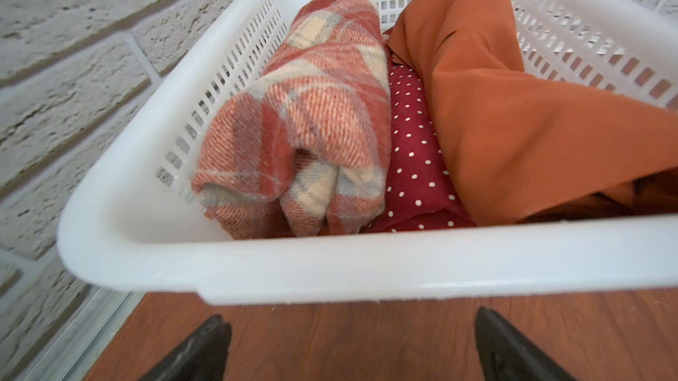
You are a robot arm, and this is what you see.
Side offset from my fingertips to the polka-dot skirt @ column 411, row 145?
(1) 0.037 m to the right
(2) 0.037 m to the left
(1)
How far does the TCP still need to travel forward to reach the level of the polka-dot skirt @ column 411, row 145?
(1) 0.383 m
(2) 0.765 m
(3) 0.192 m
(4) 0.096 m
(4)
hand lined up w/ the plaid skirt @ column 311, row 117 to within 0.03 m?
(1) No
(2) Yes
(1)
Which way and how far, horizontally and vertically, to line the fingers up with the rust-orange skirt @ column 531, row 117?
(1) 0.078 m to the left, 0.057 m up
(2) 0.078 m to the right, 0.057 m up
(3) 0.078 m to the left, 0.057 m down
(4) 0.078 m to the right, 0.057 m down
(2)
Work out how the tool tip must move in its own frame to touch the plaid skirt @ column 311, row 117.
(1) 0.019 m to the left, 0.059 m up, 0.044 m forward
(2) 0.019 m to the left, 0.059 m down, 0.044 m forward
(1)
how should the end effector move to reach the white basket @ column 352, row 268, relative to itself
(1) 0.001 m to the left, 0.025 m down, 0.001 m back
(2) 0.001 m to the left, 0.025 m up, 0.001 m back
(2)
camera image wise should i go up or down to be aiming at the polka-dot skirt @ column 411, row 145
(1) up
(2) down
(1)
